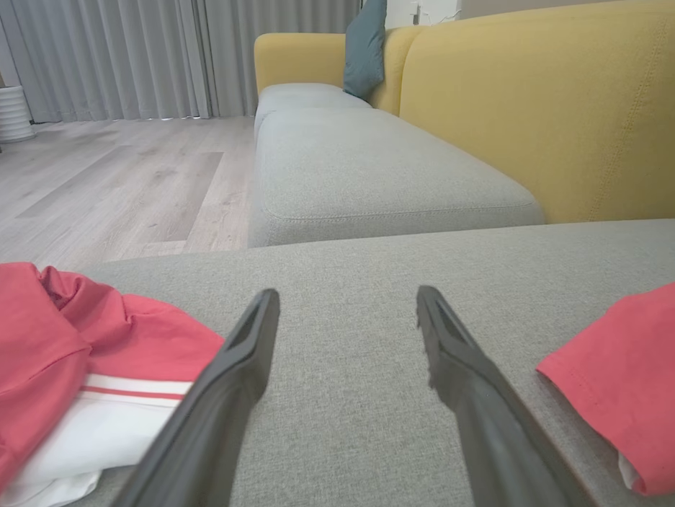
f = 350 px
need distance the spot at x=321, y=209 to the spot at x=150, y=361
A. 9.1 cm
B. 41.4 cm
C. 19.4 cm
B
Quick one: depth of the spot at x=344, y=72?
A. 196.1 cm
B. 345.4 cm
A
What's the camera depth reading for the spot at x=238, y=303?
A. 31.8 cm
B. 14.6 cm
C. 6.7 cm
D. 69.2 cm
A
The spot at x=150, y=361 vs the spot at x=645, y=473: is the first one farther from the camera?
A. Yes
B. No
A
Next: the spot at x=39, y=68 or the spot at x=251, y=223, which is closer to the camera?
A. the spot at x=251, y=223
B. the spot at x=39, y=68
A
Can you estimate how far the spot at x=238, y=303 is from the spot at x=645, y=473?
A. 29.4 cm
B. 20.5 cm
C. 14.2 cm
A
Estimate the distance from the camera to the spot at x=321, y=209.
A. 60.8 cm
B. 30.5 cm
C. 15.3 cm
A
